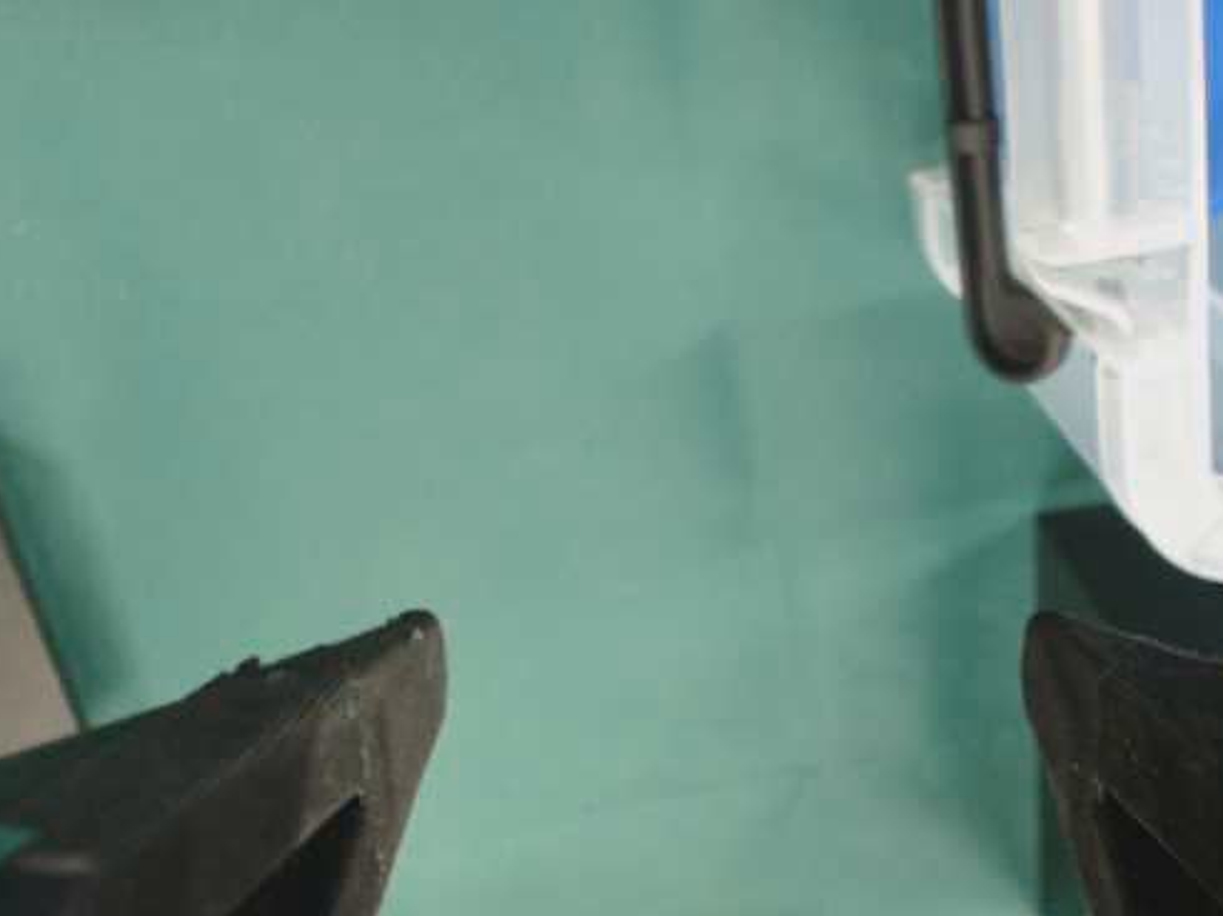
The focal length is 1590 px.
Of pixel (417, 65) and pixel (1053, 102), pixel (1053, 102) is higher.
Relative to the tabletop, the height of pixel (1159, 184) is 16 centimeters.
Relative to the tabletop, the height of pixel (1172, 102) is 16 centimeters.
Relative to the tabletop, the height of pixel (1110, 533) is 2 centimeters.
